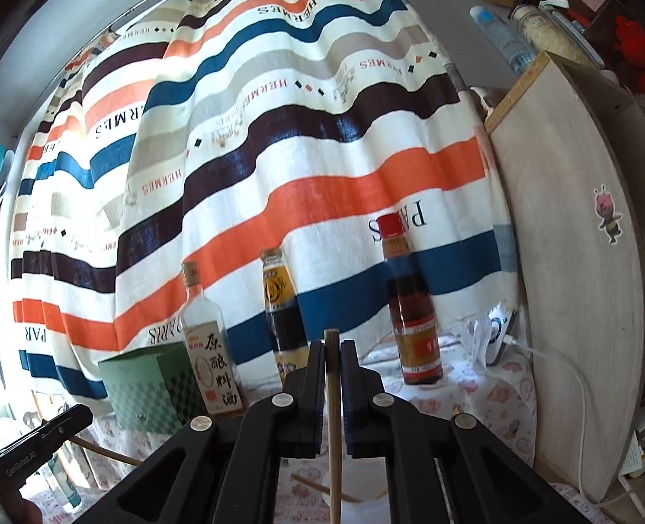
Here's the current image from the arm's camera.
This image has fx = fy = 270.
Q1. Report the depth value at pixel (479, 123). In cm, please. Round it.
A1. 29

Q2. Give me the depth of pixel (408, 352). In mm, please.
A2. 348

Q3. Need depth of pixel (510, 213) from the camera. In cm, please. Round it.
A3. 29

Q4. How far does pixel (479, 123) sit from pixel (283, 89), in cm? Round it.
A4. 29

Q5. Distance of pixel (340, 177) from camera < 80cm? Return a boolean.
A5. true

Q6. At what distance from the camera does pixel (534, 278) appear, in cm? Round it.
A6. 26

